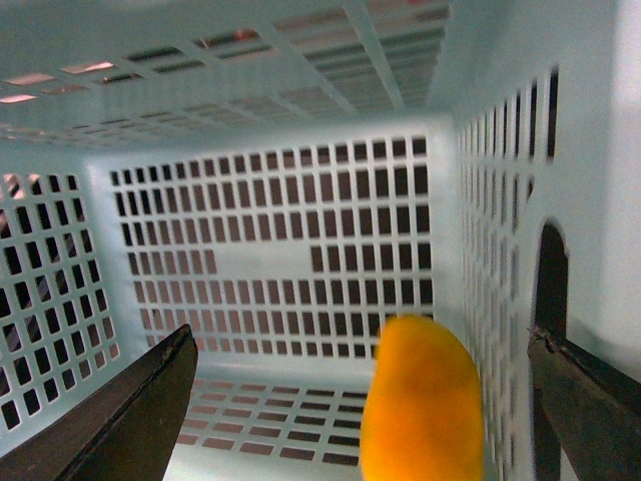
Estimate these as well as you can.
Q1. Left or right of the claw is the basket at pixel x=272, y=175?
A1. left

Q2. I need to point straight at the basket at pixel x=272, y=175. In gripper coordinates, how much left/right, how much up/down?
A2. left 4.6 cm and down 3.8 cm

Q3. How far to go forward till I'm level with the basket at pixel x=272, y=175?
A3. 21.7 cm

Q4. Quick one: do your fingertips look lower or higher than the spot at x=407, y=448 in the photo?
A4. higher

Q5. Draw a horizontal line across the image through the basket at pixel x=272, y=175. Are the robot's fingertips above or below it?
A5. below

